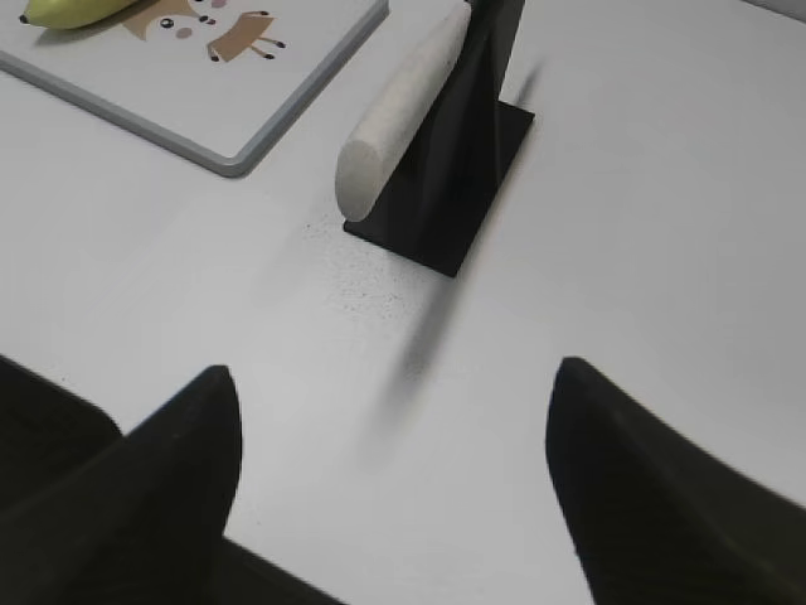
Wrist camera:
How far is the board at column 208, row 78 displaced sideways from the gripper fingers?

Close to 130 mm left.

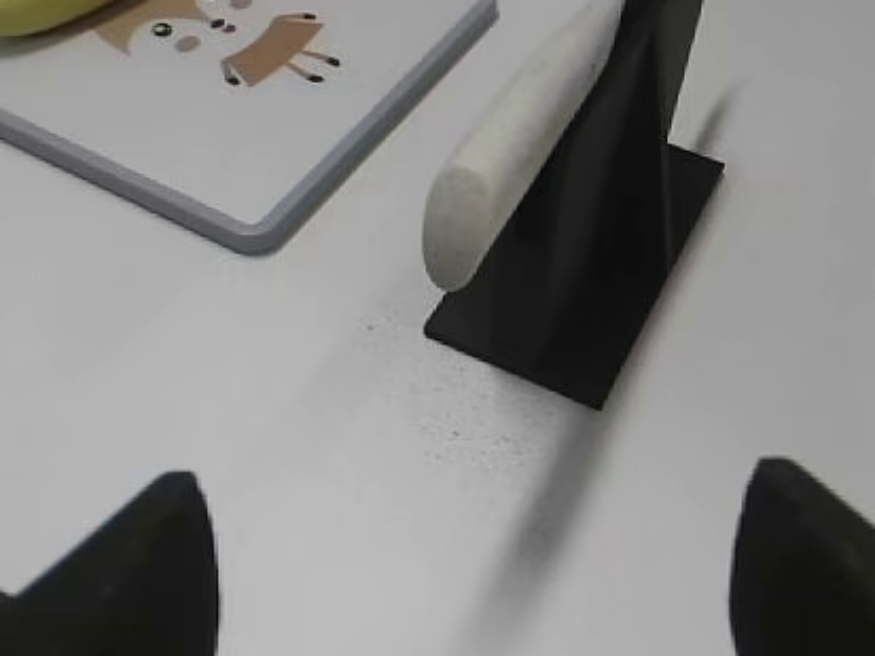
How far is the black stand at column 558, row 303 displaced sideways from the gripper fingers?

Close to 33 mm right.

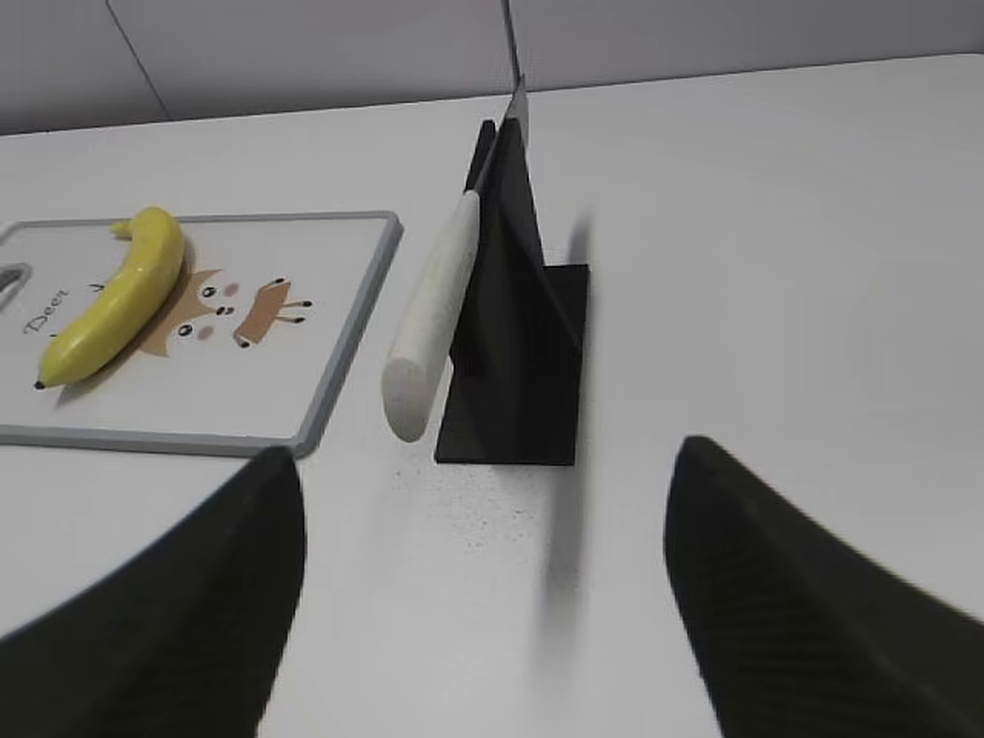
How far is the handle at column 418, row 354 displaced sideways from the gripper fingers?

Close to 22 mm left.

